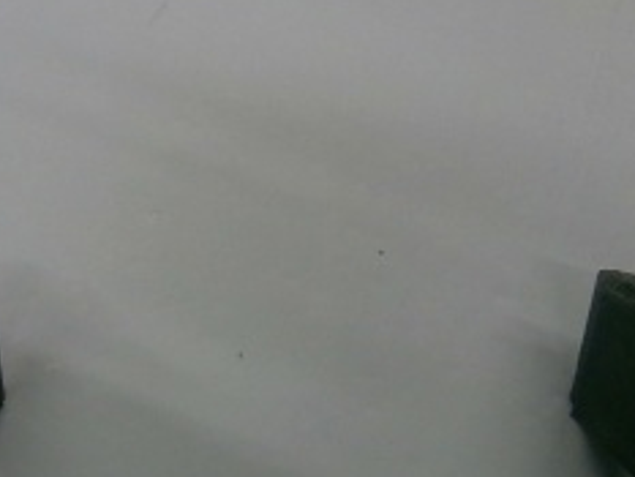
> From the viewpoint of this shot, is the spot at (50, 83) under 5 cm away? Write 1 for yes and 0 for no.
0
> From the viewpoint of this shot, is the spot at (628, 355) under 20 cm away? Write 1 for yes and 0 for no.
1
> From the viewpoint of this shot, is the spot at (497, 290) under 30 cm away? Write 1 for yes and 0 for no.
1
